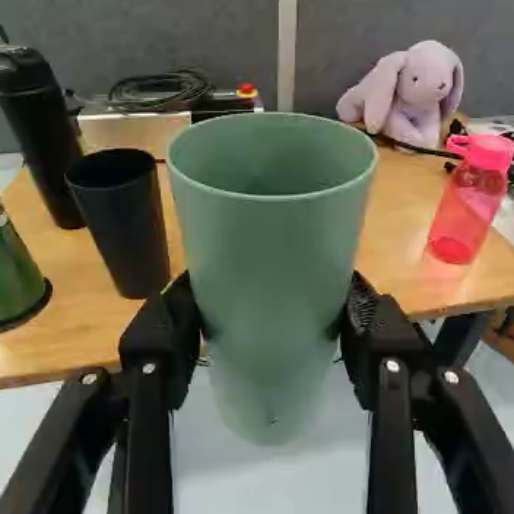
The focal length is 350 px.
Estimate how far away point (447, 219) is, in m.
0.463
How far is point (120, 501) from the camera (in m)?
0.759
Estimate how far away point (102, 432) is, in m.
0.115
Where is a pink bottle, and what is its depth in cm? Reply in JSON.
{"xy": [475, 192], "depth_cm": 42.3}
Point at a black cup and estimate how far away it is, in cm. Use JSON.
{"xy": [132, 202], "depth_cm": 34.0}
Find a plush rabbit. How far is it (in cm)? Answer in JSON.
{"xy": [413, 86], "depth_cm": 67.9}
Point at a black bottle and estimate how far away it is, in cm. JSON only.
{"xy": [31, 97], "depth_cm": 42.0}
